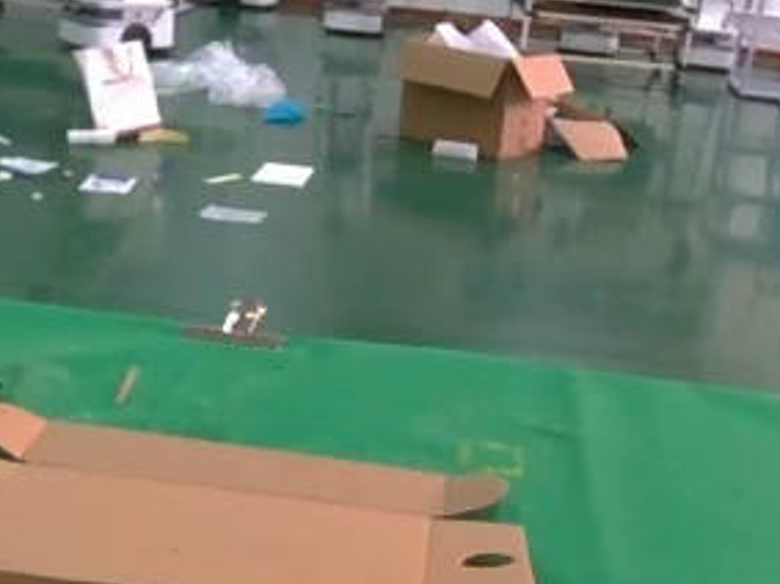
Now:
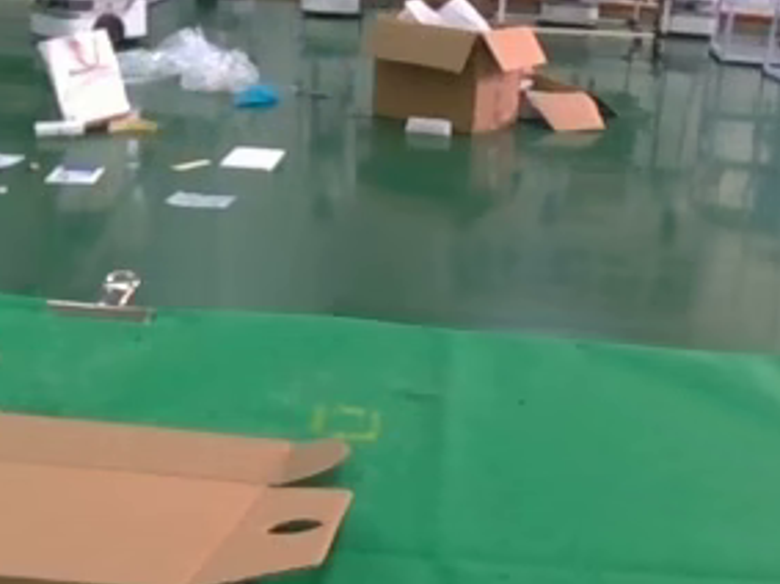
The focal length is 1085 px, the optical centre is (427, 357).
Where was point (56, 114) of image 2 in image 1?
[88, 122]
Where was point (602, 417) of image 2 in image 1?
[730, 460]
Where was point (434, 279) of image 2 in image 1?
[462, 302]
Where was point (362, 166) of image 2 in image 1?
[382, 185]
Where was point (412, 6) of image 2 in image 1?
[442, 30]
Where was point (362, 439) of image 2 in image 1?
[511, 474]
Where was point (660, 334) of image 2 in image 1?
[685, 365]
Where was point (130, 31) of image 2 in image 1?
[158, 42]
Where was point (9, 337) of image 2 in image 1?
[153, 359]
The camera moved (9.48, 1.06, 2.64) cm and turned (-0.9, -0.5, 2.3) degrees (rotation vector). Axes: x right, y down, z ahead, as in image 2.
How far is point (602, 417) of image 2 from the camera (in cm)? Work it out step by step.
Match in image 1: (730, 460)
Lens distortion: small
With the camera's turn undone = (730, 460) rotated by (0.9, 0.5, -2.3) degrees = (743, 431)
Disparity in x = 743 - 602 = 141 px
Pixels from centre = 743 - 427 = 316 px
Depth = (focal length * move right - pixels from centre * move ahead) / disparity = (1085 * 9.48 - 316 * 2.64) / 141 = (10285.8 - 834.24) / 141 = 9451.56 / 141 = 67.0 cm
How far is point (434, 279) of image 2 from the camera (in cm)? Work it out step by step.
Match in image 1: (462, 302)
Lens distortion: small
With the camera's turn undone = (462, 302) rotated by (0.9, 0.5, -2.3) degrees = (469, 283)
Disparity in x = 469 - 434 = 35 px
Pixels from centre = 469 - 427 = 42 px
Depth = (focal length * move right - pixels from centre * move ahead) / disparity = (1085 * 9.48 - 42 * 2.64) / 35 = (10285.8 - 110.88) / 35 = 10174.92 / 35 = 290.7 cm
